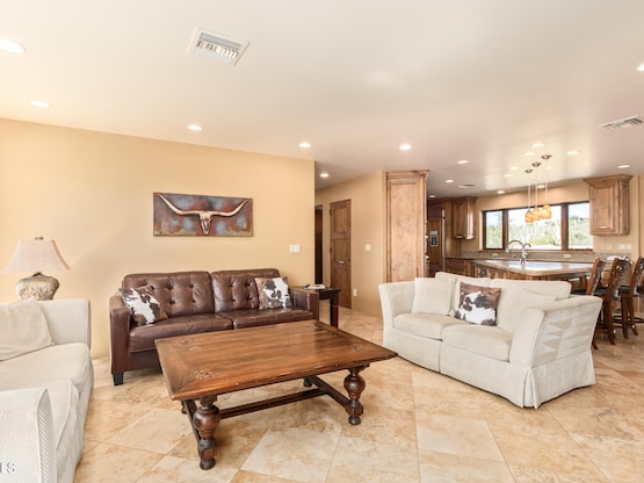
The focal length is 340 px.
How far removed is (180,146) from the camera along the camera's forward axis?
13.1 feet

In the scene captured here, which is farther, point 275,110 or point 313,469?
point 275,110

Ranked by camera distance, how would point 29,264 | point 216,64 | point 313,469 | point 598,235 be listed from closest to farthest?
1. point 313,469
2. point 216,64
3. point 29,264
4. point 598,235

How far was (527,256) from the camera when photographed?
7.62 metres

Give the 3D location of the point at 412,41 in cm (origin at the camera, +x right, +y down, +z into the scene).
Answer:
(52, -117, 200)

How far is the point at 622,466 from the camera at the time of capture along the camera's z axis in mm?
1891

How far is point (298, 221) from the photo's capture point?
4.81 m

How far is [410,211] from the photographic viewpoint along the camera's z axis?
5541 mm

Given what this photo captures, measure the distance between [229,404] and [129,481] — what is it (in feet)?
2.89

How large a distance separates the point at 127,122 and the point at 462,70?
3.04m

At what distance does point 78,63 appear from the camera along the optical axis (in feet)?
7.10

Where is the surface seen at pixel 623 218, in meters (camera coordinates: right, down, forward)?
(5.13, -0.38, 6.01)

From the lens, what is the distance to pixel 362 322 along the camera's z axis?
208 inches

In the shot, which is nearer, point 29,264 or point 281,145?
point 29,264

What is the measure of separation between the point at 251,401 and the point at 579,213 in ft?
24.3

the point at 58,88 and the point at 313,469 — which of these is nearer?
the point at 313,469

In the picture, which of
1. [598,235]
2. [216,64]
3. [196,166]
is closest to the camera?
[216,64]

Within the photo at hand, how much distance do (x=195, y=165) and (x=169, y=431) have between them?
2.97 meters

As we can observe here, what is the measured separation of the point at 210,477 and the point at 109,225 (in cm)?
294

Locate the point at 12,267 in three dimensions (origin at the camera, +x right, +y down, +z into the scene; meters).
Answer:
(-2.61, 0.22, 2.71)

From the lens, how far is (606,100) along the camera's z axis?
2.89m

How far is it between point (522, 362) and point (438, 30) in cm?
230

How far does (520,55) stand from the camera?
217cm
